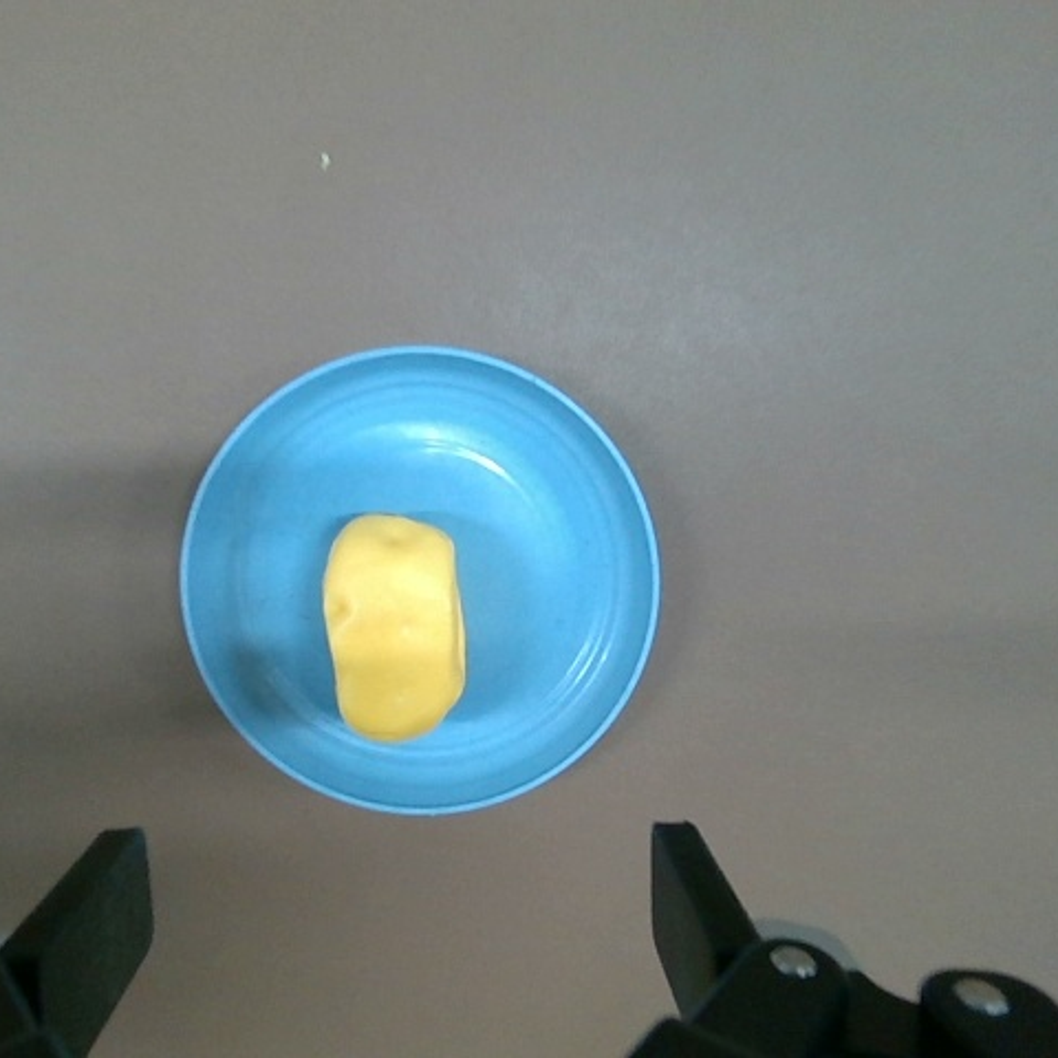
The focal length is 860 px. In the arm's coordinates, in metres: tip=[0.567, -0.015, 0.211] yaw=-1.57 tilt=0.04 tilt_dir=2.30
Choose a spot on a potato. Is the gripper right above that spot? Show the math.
Potato: at (395, 622)
Going straight down, the gripper lands at: (438, 625)
Error right in the picture ~ -0.017 m
Error up in the picture ~ 0.002 m
Picture right, in the arm's axes = (cos(yaw), sin(yaw)) = (cos(-1.57), sin(-1.57)) = (0.001, -1.000)
Picture up, in the arm's axes = (-sin(yaw), cos(yaw)) = (1.000, 0.001)
Move = error right * picture right + error up * picture up = -0.017 * (0.001, -1.000) + 0.002 * (1.000, 0.001) = (0.002, 0.017) m
Target = tip + move = (0.567, -0.015) + (0.002, 0.017) = (0.569, 0.002) m
Length of the move = sqrt(0.002**2 + 0.017**2) = 0.017 m
Lined up (within 0.02 m)? 0.017 < 0.02, so yes
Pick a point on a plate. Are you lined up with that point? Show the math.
Plate: at (585, 552)
Going straight down, the gripper lands at: (438, 625)
Error right in the picture ~ 0.060 m
Error up in the picture ~ 0.022 m
Picture right, in the arm's axes = (cos(yaw), sin(yaw)) = (cos(-1.57), sin(-1.57)) = (0.001, -1.000)
Picture up, in the arm's axes = (-sin(yaw), cos(yaw)) = (1.000, 0.001)
Move = error right * picture right + error up * picture up = 0.060 * (0.001, -1.000) + 0.022 * (1.000, 0.001) = (0.022, -0.060) m
Target = tip + move = (0.567, -0.015) + (0.022, -0.060) = (0.589, -0.075) m
Length of the move = sqrt(0.022**2 + (-0.060)**2) = 0.064 m
Lined up (within 0.02 m)? 0.064 >= 0.02, so no
